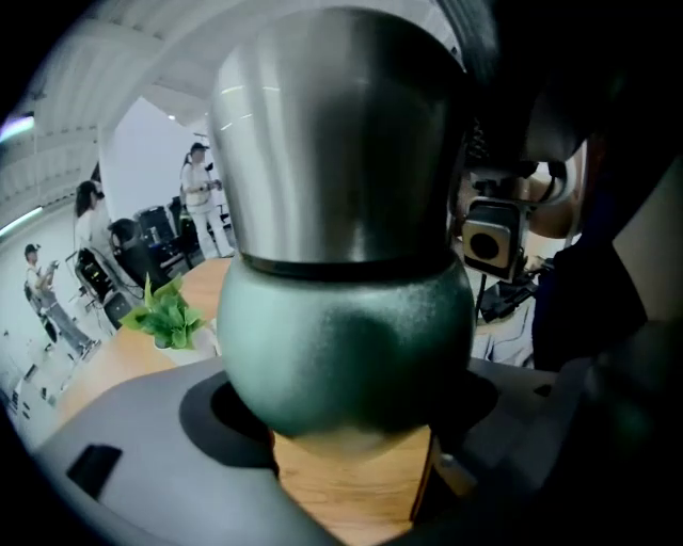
Euclidean distance point column 474, row 251 to the green travel cup @ column 342, row 341 (cm) = 9.6
point column 419, row 196 distance from lens (cm) = 6.2
the green travel cup @ column 342, row 341 distance from viewpoint (cm) = 6.0
estimated depth of point column 479, row 211 (cm) = 8.1
point column 394, row 205 camera depth (cm) = 6.1
nearest pick (point column 474, row 251, point column 261, row 193) = point column 261, row 193
estimated depth of point column 354, row 413 (cm) = 5.8
point column 316, row 258 depth value (cm) = 6.8
